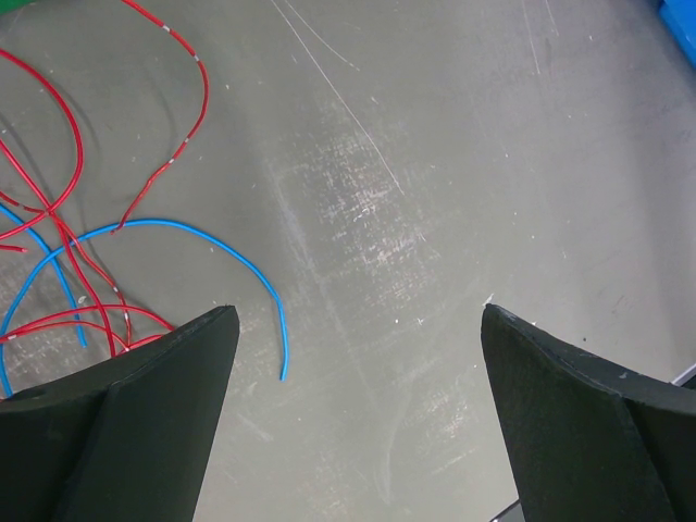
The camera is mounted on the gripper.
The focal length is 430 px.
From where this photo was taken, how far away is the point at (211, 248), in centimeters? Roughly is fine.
22 cm
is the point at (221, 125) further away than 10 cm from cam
Yes
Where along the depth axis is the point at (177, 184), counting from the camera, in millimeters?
205 mm
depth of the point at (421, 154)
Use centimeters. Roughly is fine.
25 cm
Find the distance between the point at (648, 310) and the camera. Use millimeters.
349 mm
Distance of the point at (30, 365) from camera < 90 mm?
No
